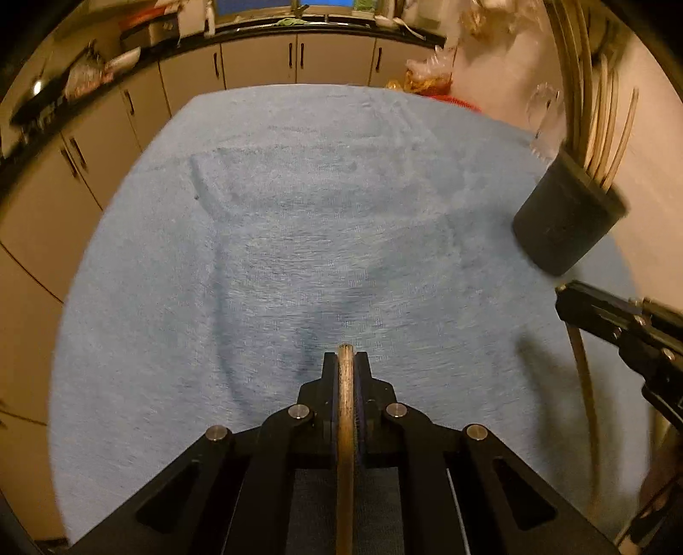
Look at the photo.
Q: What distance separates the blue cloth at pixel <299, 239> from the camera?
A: 6.3 in
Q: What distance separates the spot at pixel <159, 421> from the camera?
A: 3.9 in
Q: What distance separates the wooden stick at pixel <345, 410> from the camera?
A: 3.4 in
